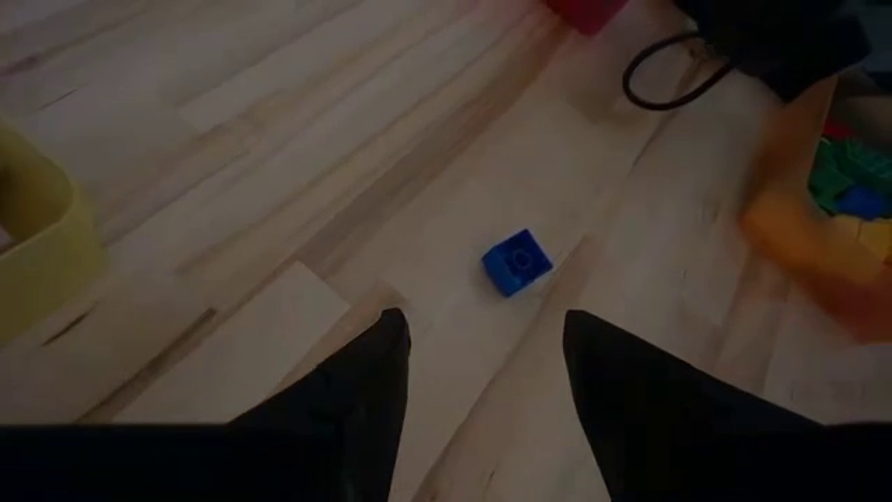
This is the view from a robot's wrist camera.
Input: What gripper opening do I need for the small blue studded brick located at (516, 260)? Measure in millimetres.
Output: Approximately 39 millimetres.
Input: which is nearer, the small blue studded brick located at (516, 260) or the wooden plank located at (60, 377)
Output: The wooden plank.
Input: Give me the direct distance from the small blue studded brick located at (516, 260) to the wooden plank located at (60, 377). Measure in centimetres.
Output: Approximately 24.6 centimetres.
